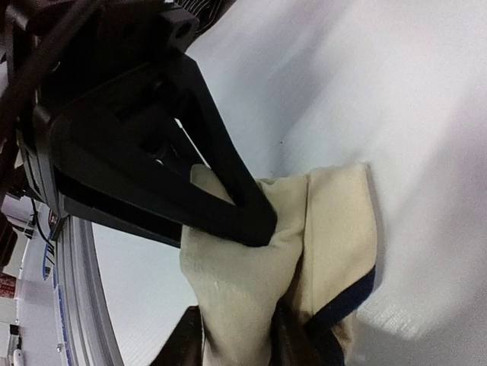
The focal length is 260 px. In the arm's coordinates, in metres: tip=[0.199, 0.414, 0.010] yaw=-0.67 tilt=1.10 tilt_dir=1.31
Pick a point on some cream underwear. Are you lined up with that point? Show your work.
Cream underwear: pixel (235, 282)
Spot straight below the gripper: (236, 317)
Gap right in the image ~ 0.013 m
Gap up in the image ~ 0.012 m
Image right, in the arm's axes = (cos(yaw), sin(yaw)) = (cos(-0.67), sin(-0.67)) = (0.784, -0.621)
Image up, in the arm's axes = (-sin(yaw), cos(yaw)) = (0.621, 0.784)
Move = gap right * image right + gap up * image up = 0.013 * (0.784, -0.621) + 0.012 * (0.621, 0.784) = (0.018, 0.001) m
New position = tip + move = (0.199, 0.414) + (0.018, 0.001) = (0.217, 0.415) m
Length of the move = sqrt(0.018**2 + 0.001**2) = 0.018 m
Lined up (within 0.02 m)? 0.018 < 0.02, so yes
